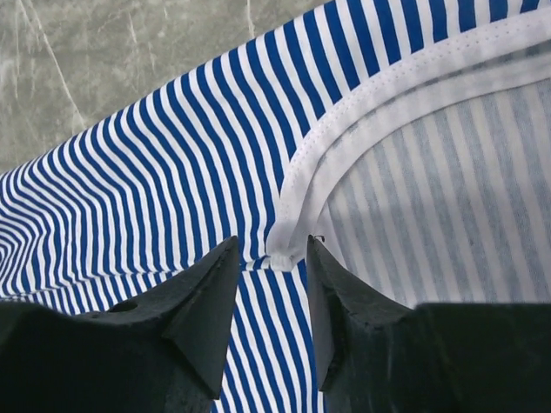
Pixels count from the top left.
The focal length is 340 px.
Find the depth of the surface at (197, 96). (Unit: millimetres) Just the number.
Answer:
174
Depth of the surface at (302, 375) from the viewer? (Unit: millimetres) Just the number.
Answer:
191
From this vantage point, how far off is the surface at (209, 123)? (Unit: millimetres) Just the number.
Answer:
179
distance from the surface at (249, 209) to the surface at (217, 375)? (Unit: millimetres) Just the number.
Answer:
92
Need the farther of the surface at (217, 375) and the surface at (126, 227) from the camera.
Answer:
surface at (126, 227)
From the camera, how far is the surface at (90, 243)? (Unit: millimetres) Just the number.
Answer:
229
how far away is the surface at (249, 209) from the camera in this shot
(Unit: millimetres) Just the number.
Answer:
183
